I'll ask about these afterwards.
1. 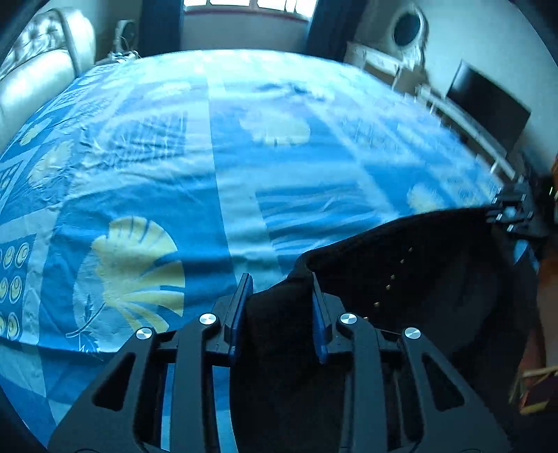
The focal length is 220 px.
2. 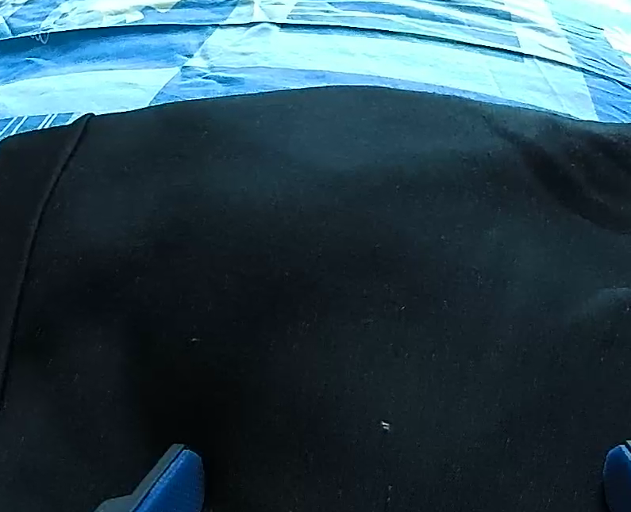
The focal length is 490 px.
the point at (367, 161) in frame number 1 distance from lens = 33.4 centimeters
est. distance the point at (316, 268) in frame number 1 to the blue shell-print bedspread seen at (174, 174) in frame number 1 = 21.0 centimeters
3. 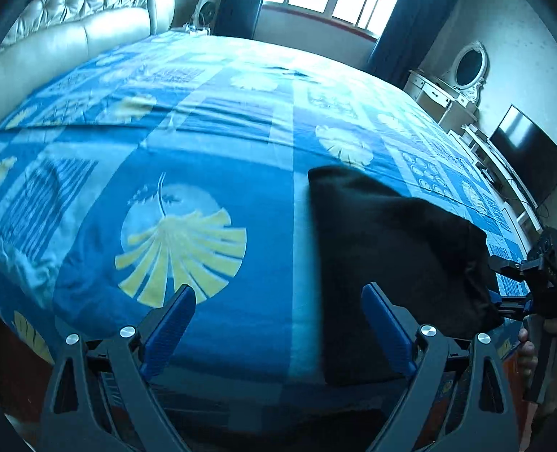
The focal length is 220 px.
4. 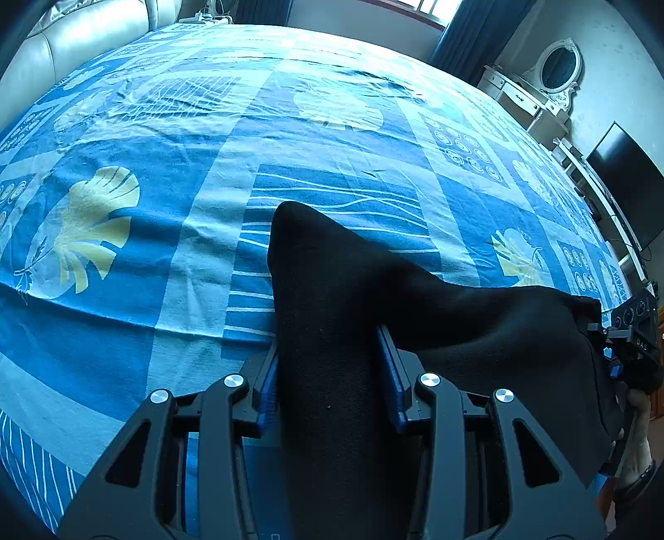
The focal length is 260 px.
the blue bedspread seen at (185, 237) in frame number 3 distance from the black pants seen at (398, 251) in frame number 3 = 20.7 centimeters
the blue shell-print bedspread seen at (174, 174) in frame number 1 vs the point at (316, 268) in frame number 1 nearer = the point at (316, 268) in frame number 1
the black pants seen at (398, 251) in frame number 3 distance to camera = 20.1 centimeters
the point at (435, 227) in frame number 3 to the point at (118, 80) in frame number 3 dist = 75.5 centimeters
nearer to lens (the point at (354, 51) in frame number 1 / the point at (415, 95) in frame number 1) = the point at (415, 95) in frame number 1
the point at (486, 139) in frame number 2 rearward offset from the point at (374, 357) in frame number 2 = 4.8 centimeters
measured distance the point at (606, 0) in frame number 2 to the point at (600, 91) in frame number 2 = 23.3 centimeters
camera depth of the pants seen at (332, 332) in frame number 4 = 10.7 centimeters
